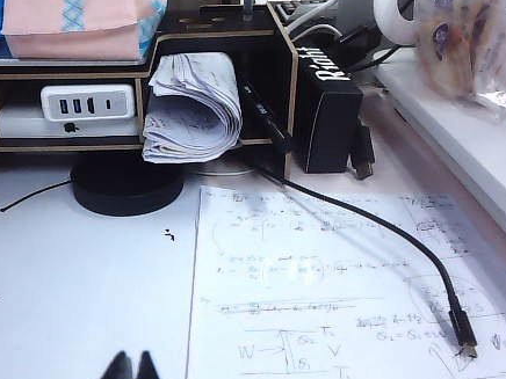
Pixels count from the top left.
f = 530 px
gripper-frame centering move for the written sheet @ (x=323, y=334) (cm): 8.7 to the right and 17.6 down
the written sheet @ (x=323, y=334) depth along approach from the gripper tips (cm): 15.3
